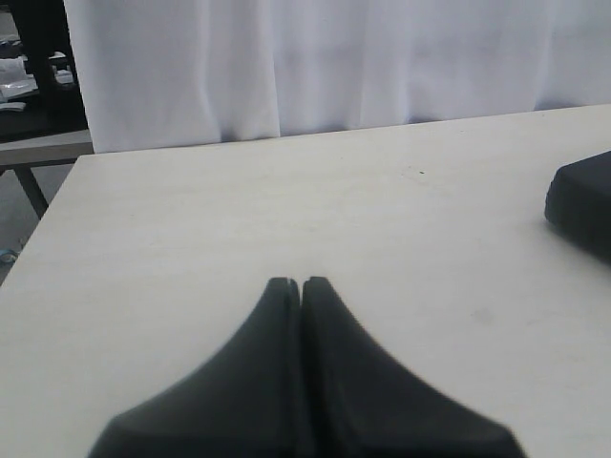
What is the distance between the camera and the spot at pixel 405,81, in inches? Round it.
About 27 in.
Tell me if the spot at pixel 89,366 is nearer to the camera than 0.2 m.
No.
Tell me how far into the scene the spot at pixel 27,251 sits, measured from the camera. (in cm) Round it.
About 48 cm.
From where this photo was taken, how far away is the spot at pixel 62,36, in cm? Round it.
About 69 cm.
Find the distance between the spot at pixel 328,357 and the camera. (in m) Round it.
About 0.08 m.
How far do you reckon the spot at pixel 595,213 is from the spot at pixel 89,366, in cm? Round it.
About 43 cm.
